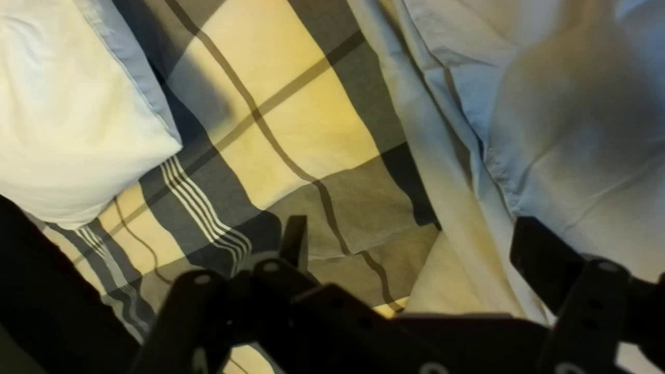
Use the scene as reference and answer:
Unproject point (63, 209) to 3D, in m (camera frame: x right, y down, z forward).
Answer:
(-0.303, 0.023, 0.424)

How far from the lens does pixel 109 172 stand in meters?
0.306

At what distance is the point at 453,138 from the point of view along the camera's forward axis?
0.231 metres

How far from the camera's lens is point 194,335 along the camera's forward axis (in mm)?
86

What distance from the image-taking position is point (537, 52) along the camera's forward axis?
0.694ft

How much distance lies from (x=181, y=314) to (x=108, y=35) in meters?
0.262

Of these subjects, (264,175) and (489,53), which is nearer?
(489,53)

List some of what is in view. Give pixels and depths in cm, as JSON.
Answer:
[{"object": "cloth", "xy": [572, 129], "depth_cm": 21.8}]

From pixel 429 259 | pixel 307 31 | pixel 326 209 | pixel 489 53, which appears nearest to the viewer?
pixel 489 53

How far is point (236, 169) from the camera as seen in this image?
36.1 cm

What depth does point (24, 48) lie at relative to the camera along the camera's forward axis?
0.277 m

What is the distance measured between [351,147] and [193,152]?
17.5 cm

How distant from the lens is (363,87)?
267 millimetres

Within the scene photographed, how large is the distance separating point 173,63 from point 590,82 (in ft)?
1.009

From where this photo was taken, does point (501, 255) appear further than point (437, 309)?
No

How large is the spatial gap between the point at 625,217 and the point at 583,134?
57 millimetres

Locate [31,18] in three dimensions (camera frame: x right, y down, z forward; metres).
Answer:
(-0.217, -0.122, 0.273)

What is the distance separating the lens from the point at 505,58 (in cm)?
22.0
